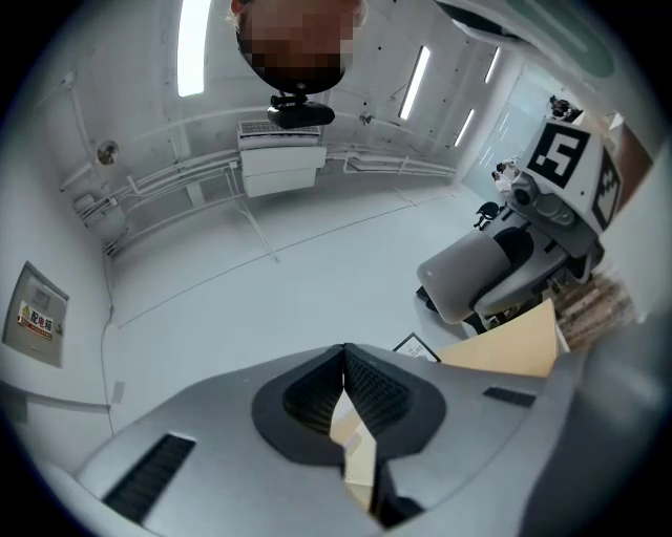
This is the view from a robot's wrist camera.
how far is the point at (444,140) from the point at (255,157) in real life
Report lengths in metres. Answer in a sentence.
Going straight from the point at (255,157) to the point at (444,140) covers 4.70 m.
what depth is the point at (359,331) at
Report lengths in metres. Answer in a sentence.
Along the camera's viewing axis, the point at (359,331) is 1.14 m out.
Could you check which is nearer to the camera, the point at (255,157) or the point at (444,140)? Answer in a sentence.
Comparing how far the point at (255,157) and the point at (444,140) are from the camera, the nearer is the point at (255,157).
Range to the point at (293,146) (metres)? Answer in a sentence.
From the viewpoint of this photo, the point at (293,146) is 1.39 m away.
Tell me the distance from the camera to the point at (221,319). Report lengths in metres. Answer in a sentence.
The depth at the point at (221,319) is 0.97 m.
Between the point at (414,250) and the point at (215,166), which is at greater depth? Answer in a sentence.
Comparing the point at (215,166) and the point at (414,250), the more distant object is the point at (414,250).
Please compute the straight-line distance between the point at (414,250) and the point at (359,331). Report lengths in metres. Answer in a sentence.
A straight line from the point at (414,250) to the point at (359,331) would be 1.24 m long.
